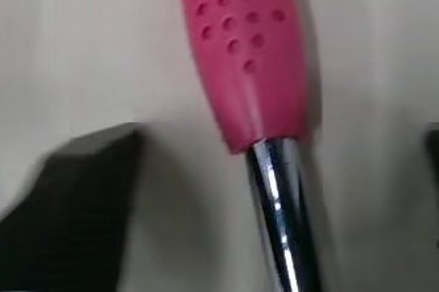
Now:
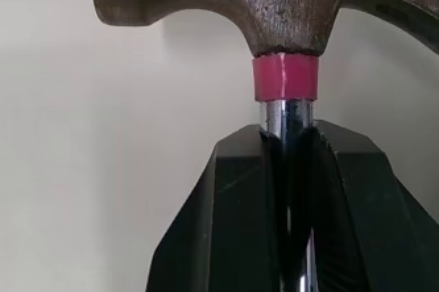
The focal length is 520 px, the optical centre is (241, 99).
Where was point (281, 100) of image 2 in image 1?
moved
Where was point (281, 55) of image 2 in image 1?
moved
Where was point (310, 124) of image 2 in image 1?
on the gripper
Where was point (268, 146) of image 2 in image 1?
on the gripper
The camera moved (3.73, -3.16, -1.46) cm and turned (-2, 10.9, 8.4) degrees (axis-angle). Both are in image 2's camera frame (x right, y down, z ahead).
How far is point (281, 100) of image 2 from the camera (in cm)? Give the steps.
In image 1: it moved, so can't triangulate
Estimated depth ≈ 9.7 cm
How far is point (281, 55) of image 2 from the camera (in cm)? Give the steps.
In image 1: it moved, so can't triangulate
Estimated depth ≈ 9.7 cm
